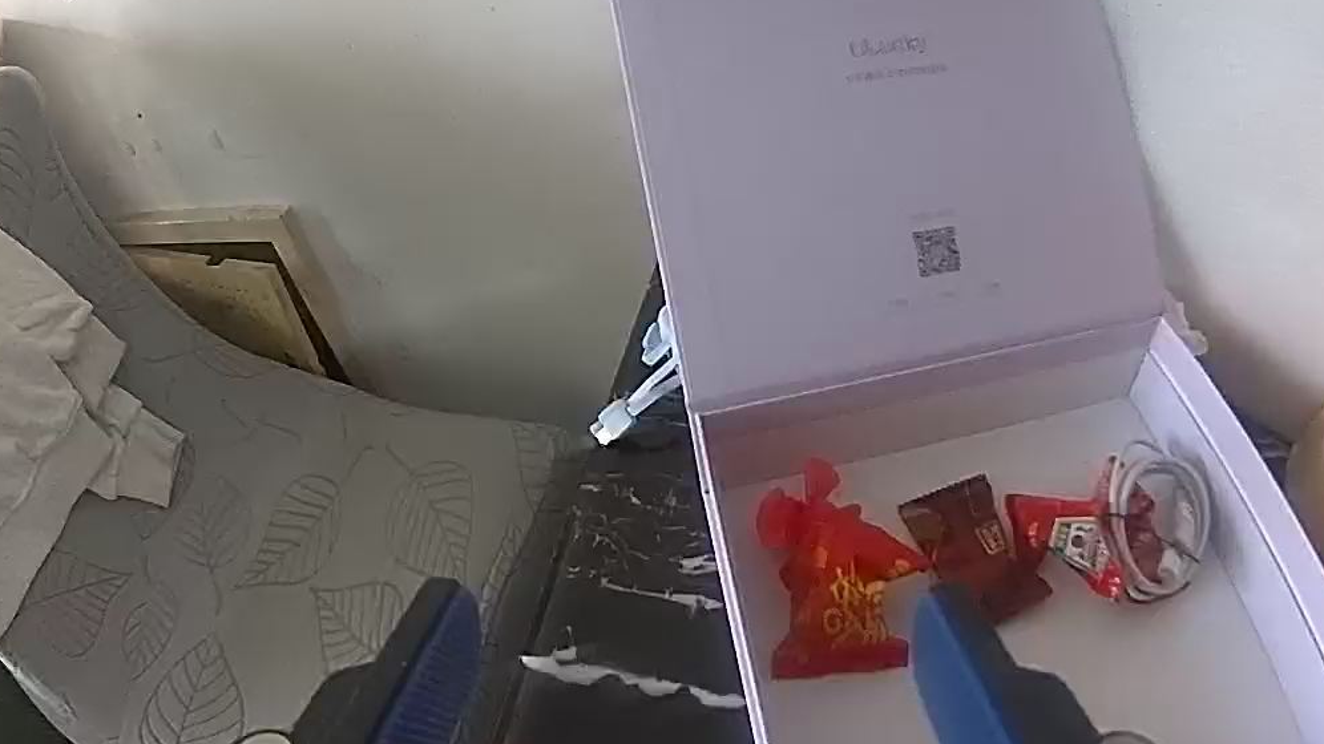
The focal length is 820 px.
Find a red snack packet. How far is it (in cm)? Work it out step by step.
Position in the image: (840, 559)
Opposite edges: (779, 571), (922, 555)
Apparent size = √((922 − 779)² + (571 − 555)²) = 144 px
Real size ≈ 5.5 cm
Distance = focal length × real size / apparent size = 820 × 5.5 / 144 = 31.3 cm
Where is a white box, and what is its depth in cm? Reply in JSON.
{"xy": [862, 32], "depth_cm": 32.1}
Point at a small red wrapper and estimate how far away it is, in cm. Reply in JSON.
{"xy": [959, 530], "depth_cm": 32.4}
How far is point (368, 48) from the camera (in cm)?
58.9
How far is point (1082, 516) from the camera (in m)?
0.304
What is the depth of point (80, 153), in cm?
73.9
